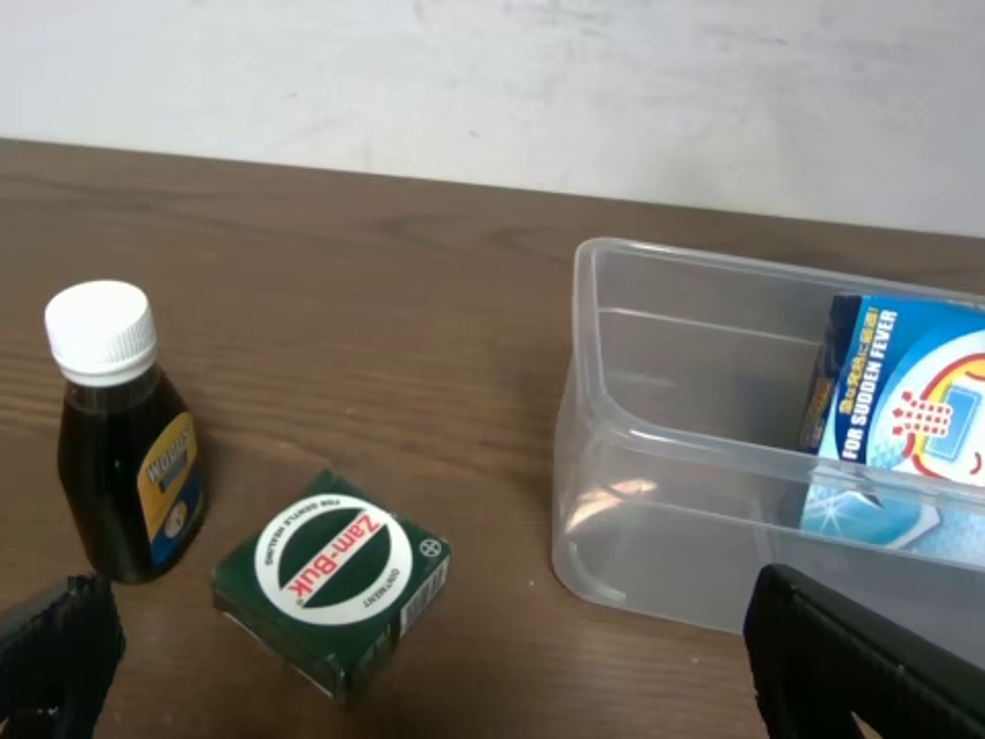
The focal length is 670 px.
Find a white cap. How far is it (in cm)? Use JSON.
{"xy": [95, 317], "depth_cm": 20.0}
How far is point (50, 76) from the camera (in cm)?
54.8
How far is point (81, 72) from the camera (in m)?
0.545
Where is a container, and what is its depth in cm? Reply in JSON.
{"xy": [684, 479], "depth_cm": 20.2}
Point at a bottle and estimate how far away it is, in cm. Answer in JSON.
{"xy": [128, 444], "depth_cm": 21.5}
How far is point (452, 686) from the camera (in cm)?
23.3
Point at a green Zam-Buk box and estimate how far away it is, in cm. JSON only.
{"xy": [327, 584], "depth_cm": 23.1}
